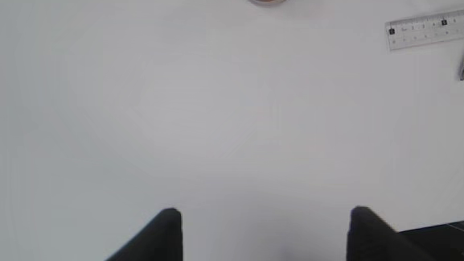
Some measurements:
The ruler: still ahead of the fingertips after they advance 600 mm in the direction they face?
No.
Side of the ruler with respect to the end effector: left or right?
Right.
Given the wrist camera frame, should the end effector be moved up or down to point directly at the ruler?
Up.
